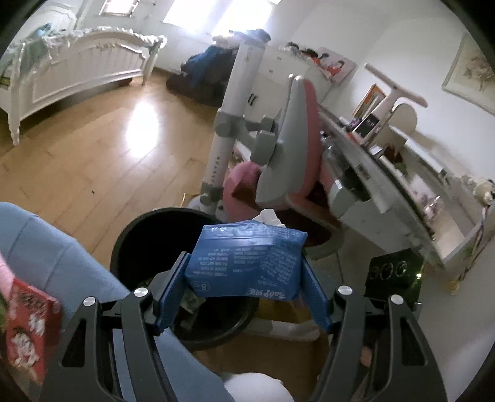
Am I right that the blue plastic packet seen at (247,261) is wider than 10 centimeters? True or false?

false

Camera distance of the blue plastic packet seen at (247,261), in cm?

9 centimeters

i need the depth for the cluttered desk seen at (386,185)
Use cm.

21 centimeters

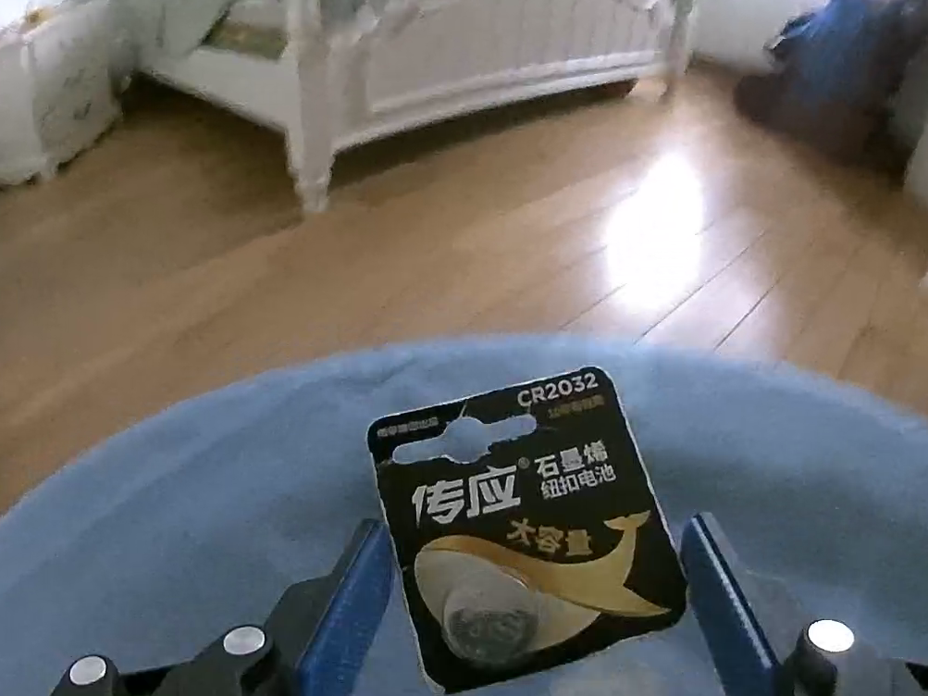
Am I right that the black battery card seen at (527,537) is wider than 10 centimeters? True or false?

false

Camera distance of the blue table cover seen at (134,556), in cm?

13 centimeters

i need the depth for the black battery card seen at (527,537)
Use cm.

11 centimeters

